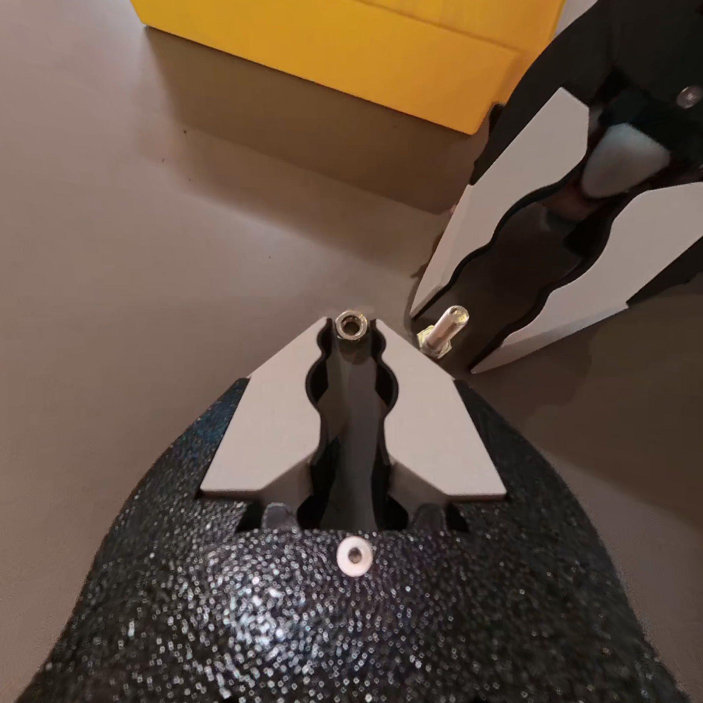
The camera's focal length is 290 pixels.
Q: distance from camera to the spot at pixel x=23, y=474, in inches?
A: 5.0
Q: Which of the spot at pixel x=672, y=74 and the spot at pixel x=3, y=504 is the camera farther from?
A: spot at pixel x=3, y=504
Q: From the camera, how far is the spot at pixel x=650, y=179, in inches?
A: 4.7
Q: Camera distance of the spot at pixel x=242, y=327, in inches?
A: 6.1
